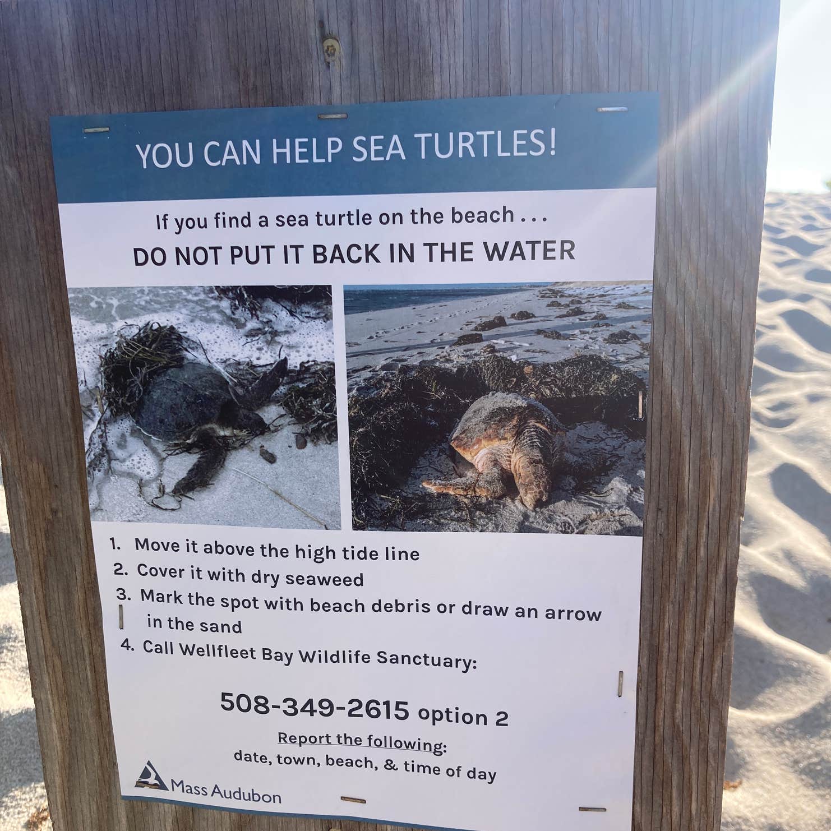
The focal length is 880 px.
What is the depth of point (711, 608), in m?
0.338
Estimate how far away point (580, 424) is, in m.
0.324
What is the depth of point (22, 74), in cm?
33.2
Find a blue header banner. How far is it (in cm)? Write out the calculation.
Location: (359, 150)
Opposite edges: (56, 158), (654, 138)
Apparent size = sqrt((654 - 56)^2 + (158 - 138)^2) = 598 px
Actual size: about 21.4 cm
Depth = focal length * actual size / apparent size = 880 * 21.4 / 598 = 31.5 cm
